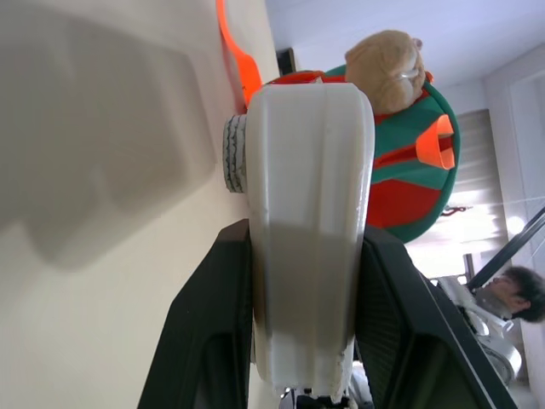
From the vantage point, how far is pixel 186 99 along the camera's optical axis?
20.7 centimetres

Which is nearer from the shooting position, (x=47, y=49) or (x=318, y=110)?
(x=318, y=110)

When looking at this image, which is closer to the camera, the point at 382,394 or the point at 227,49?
the point at 382,394

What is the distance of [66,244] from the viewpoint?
11.8cm

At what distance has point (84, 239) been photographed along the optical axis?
0.13 metres

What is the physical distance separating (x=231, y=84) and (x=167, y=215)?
0.15 m

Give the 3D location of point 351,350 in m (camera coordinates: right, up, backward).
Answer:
(0.020, -0.038, -0.087)

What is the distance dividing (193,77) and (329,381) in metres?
0.20

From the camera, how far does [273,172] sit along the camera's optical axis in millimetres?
75

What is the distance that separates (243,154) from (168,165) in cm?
11.4

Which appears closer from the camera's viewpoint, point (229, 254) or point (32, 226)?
point (229, 254)

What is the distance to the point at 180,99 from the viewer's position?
20.2cm

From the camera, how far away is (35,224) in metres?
0.11

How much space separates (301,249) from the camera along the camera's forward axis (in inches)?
3.00

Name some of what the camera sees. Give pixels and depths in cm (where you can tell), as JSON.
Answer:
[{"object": "white box", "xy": [312, 214], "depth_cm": 7.5}, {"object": "person", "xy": [511, 289]}]

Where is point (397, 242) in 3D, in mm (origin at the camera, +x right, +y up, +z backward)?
(28, -8, -76)

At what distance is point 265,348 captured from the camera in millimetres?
89

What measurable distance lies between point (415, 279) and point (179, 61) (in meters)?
0.19
